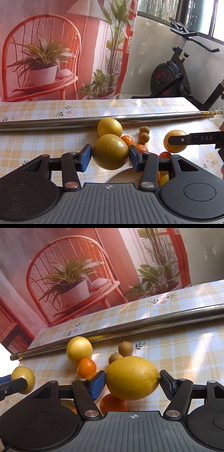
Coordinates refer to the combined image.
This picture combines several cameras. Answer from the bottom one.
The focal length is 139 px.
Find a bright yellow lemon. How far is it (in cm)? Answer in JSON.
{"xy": [132, 378], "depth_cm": 11.8}
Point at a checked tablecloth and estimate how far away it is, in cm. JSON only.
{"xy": [222, 359], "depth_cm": 17.1}
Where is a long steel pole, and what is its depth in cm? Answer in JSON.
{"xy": [157, 320], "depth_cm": 24.4}
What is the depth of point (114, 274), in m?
0.640
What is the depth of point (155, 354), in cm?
23.0
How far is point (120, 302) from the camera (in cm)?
73.3
